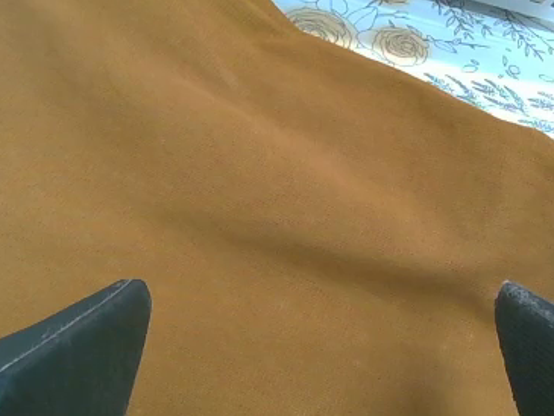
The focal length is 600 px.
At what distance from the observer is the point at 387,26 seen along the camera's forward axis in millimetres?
288

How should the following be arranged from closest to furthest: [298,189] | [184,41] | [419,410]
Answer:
1. [419,410]
2. [298,189]
3. [184,41]

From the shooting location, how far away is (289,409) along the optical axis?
0.16 meters

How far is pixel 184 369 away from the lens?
0.16 metres

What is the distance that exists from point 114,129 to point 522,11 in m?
0.22

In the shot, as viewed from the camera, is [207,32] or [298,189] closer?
[298,189]

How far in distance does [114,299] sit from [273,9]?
0.466 ft

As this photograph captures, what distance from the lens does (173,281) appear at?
0.560ft

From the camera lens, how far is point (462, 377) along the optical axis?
16.6 cm

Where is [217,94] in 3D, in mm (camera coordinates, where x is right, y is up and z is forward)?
(-19, 36, 195)

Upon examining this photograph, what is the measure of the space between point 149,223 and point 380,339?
7.5 cm

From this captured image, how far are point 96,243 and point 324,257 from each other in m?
0.07

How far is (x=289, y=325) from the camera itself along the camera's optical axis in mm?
168

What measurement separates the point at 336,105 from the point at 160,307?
0.287 feet

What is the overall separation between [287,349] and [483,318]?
59 mm

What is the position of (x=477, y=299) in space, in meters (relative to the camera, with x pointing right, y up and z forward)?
(0.060, -0.027, 0.173)

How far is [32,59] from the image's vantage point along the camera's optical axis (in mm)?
189

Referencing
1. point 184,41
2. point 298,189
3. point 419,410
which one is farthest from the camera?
point 184,41

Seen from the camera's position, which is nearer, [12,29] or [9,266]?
[9,266]

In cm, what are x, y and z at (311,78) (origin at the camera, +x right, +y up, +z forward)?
(1.2, 4.5, 20.9)

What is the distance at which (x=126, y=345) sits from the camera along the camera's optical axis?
0.14 metres

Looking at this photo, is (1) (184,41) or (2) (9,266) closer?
(2) (9,266)

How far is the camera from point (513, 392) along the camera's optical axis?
0.13m
